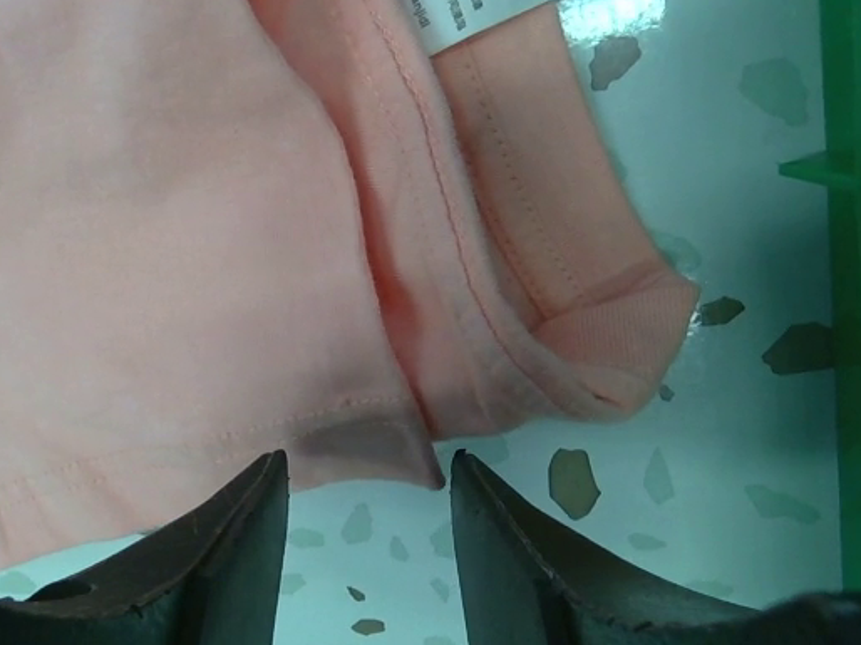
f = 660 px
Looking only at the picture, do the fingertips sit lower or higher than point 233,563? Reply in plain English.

The fingertips are higher in the picture.

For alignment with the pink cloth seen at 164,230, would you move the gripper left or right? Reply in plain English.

The side of the gripper that the pink cloth seen at 164,230 is on is the left.

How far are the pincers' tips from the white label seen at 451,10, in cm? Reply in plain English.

Measured from the fingertips, the white label seen at 451,10 is 10 cm away.

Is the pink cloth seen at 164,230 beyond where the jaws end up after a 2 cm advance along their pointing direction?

yes

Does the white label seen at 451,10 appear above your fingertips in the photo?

Yes.

